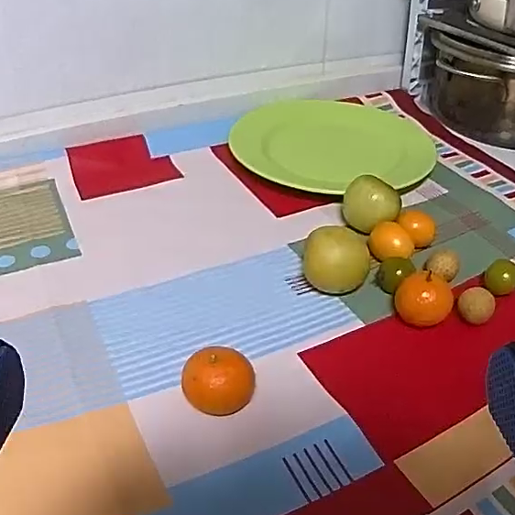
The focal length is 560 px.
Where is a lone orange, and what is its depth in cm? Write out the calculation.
Location: (218, 379)
Edges: (180, 381), (256, 381)
Size in the image = 256 - 180 = 76 px
Real size ≈ 4.3 cm
Distance from the camera = focal length · real size / size in the image = 560 · 4.3 / 76 = 31.7 cm
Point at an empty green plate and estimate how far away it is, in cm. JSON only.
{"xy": [333, 146], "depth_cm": 61.9}
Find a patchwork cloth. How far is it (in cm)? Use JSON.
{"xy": [97, 332], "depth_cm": 36.8}
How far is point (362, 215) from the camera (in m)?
0.459
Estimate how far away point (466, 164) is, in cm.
59.7
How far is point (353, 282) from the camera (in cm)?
39.6
